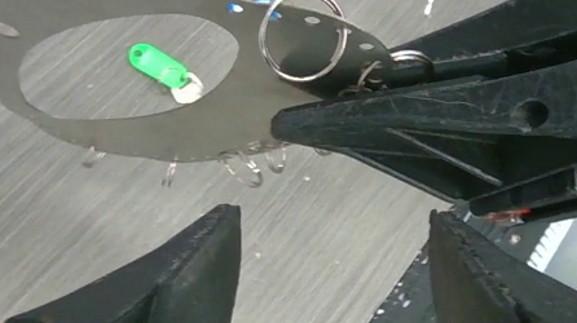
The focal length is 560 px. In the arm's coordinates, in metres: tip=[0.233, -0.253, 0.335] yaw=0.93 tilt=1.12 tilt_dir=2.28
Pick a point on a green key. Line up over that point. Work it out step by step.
Green key: at (149, 58)
Where the gripper would land: (167, 242)
Offset right in the image ≈ -0.024 m
Offset up in the image ≈ 0.143 m
Image right, in the arm's axes = (cos(yaw), sin(yaw)) = (cos(0.93), sin(0.93)) = (0.598, 0.802)
Image up, in the arm's axes = (-sin(yaw), cos(yaw)) = (-0.802, 0.598)
Move = offset right × image right + offset up × image up = -0.024 × (0.598, 0.802) + 0.143 × (-0.802, 0.598) = (-0.129, 0.066) m
New position = tip + move = (0.233, -0.253) + (-0.129, 0.066) = (0.104, -0.187) m
Length of the move = √((-0.129)² + 0.066²) = 0.145 m
Lined up before moving (within 0.02 m)? 0.145 ≥ 0.02, so no
